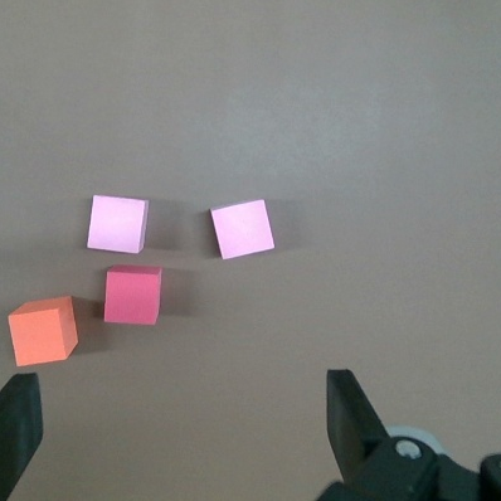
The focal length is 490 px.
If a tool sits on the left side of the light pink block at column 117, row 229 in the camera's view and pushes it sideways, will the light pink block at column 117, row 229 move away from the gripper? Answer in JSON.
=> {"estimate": "no"}
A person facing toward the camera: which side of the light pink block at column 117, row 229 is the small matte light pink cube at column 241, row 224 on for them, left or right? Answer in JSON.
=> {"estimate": "left"}
